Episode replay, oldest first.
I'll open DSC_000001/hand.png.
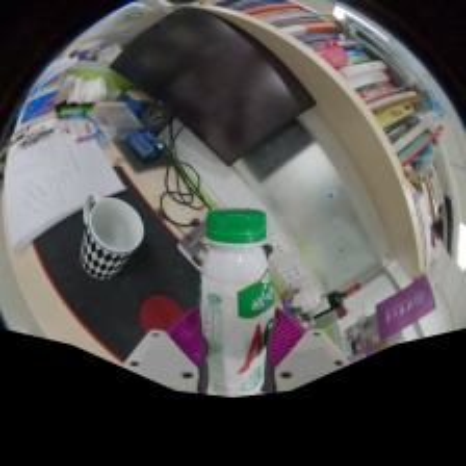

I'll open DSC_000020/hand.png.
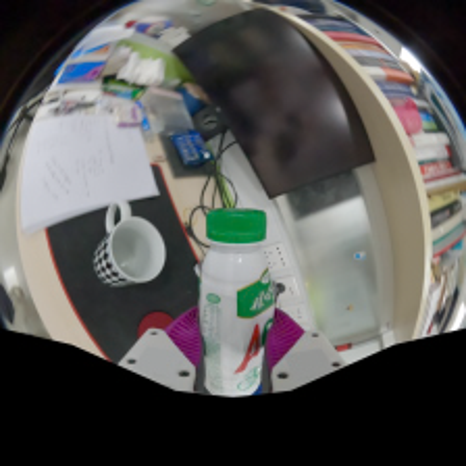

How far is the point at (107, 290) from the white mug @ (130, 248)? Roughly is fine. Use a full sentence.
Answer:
The real-world distance between the point at (107, 290) and the white mug @ (130, 248) is approximately 0.08 metres.
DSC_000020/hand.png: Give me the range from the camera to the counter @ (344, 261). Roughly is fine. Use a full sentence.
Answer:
The camera's distance to the counter @ (344, 261) comes out to 0.50 metres.
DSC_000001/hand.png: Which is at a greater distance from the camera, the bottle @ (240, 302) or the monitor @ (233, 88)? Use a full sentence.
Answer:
Comparing the monitor @ (233, 88) and the bottle @ (240, 302), the more distant object is the monitor.
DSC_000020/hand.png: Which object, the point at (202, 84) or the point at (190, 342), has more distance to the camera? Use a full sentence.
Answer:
Between the point at (190, 342) and the point at (202, 84), the one that lies farther from the camera is the point at (202, 84).
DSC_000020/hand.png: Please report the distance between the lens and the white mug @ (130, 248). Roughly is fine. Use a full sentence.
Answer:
The camera sees the white mug @ (130, 248) at a depth of 0.24 metres.
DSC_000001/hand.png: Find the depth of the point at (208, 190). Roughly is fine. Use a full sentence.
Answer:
Measured from the camera, the point at (208, 190) is 0.59 metres away.
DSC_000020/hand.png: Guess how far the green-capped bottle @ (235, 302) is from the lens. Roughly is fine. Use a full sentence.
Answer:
The distance between the lens and the green-capped bottle @ (235, 302) is 0.09 metres.
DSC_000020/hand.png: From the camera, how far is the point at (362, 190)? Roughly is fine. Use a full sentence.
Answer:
The distance between the lens and the point at (362, 190) is 0.42 metres.
